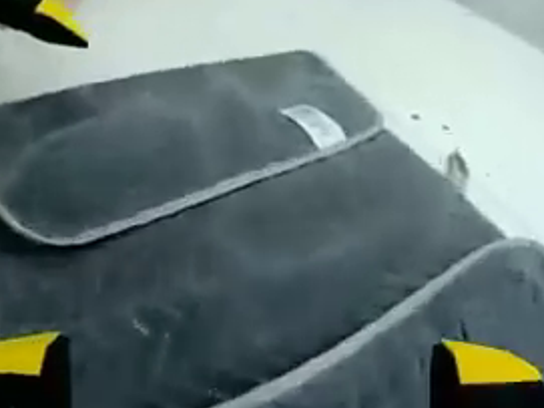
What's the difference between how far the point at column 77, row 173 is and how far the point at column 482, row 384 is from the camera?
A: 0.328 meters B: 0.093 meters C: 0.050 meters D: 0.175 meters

D

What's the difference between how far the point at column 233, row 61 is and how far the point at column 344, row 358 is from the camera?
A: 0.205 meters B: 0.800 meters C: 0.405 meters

A

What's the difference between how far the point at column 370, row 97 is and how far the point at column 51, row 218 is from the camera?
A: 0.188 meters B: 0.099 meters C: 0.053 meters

A

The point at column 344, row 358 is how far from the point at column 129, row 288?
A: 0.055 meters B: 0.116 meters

B

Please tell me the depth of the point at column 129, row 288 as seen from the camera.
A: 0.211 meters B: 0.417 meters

A

